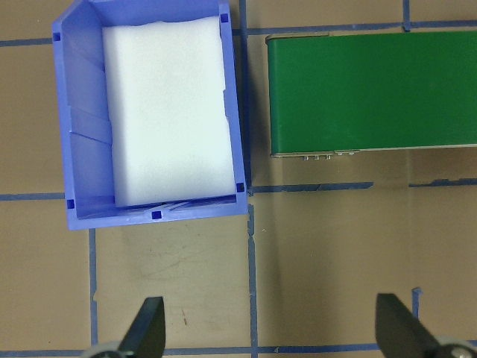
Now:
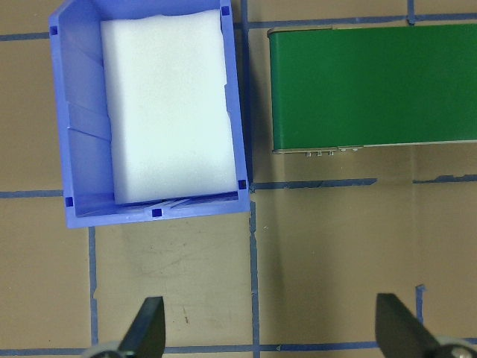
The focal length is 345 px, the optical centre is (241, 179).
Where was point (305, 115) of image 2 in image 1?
[303, 119]
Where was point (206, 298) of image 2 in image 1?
[205, 300]
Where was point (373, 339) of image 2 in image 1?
[372, 341]
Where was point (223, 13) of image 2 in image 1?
[222, 20]
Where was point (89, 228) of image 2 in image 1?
[90, 230]
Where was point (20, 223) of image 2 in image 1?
[21, 225]
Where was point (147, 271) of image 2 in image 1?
[146, 273]
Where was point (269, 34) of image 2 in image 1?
[267, 41]
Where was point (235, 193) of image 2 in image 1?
[234, 196]
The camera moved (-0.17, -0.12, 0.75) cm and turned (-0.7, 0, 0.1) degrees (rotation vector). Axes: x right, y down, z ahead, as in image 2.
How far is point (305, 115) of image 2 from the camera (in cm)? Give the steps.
Same point in image 1: (303, 119)
Lens distortion: small
With the camera's turn undone = (303, 119) rotated by (0.7, 0, -0.1) degrees = (303, 115)
Disparity in x = 303 − 305 = -2 px, too small to triangulate
Estimated depth ≈ 43.0 cm
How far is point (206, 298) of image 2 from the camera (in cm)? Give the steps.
Same point in image 1: (205, 300)
Lens distortion: small
With the camera's turn undone = (205, 300) rotated by (0.7, 0, -0.1) degrees = (205, 295)
Disparity in y = 295 − 298 = -3 px, too small to triangulate
Estimated depth ≈ 51.0 cm
